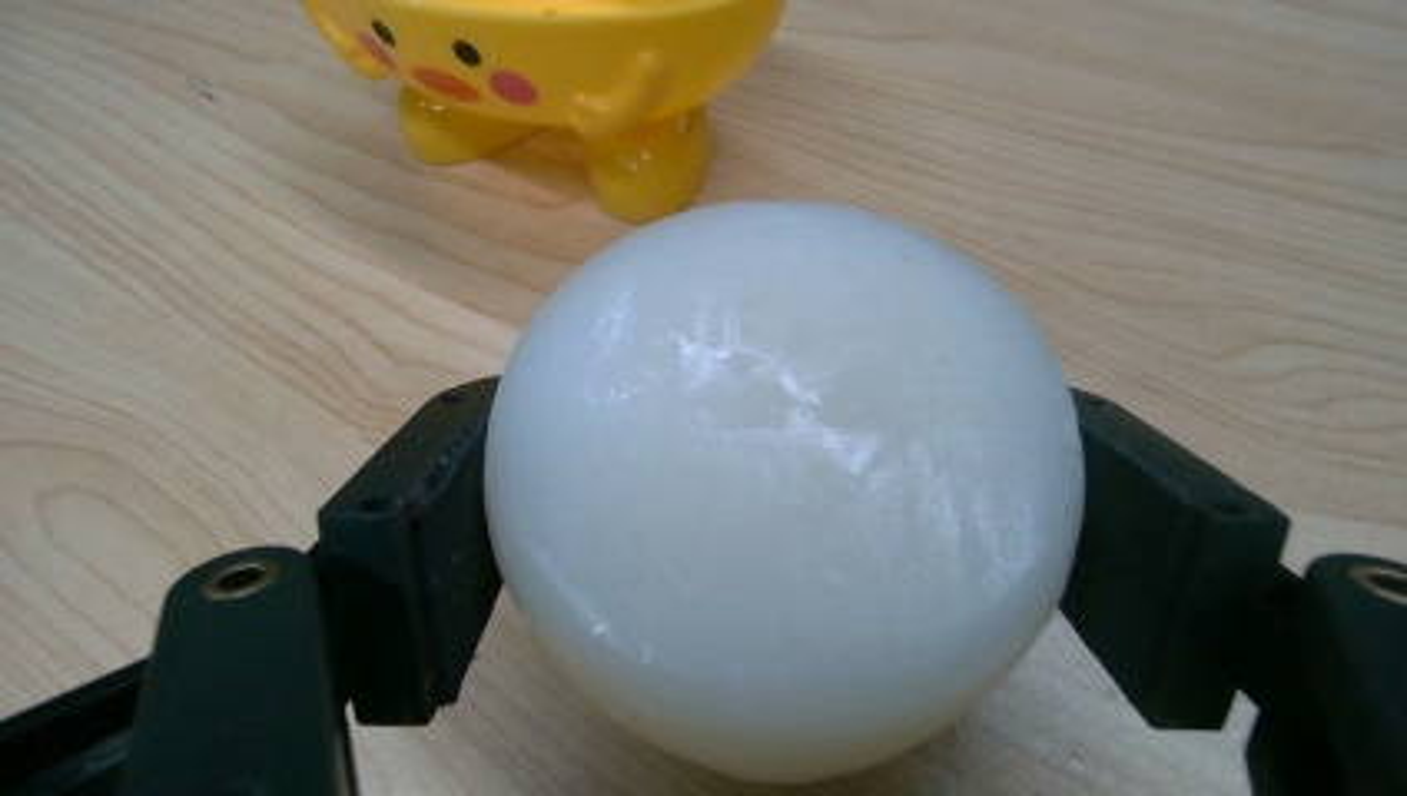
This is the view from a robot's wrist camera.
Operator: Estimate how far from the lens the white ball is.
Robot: roughly 0.068 m
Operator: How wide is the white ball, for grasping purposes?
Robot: roughly 0.060 m
